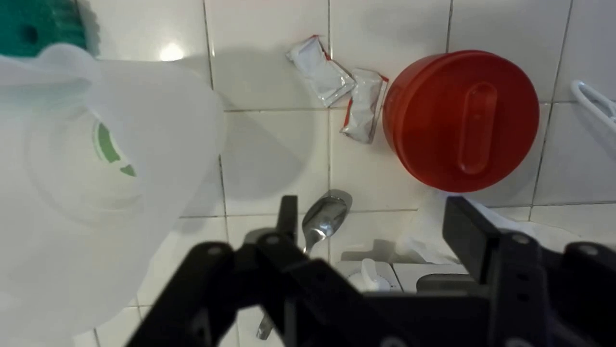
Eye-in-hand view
Between the spot at pixel [92, 51] and the spot at pixel [590, 223], how much farther out is the latter?
1. 168 mm
2. 36 mm
3. 78 mm
4. 17 mm
3
Between the spot at pixel [65, 193] and the spot at pixel [580, 152], how much farther out is the latter?
1. 56 mm
2. 111 mm
2
Between the spot at pixel [300, 257] and the spot at pixel [93, 18], how much farther out is the latter?
1. 387 mm
2. 200 mm
2
Taking 72 mm as the threshold, is the spot at pixel [579, 251] beyond it from the camera?
1. No
2. Yes
2
Measure how far the spot at pixel [92, 51] and the spot at pixel [65, 193] are from each other.
1. 30 mm
2. 84 mm
3. 140 mm
4. 50 mm
3
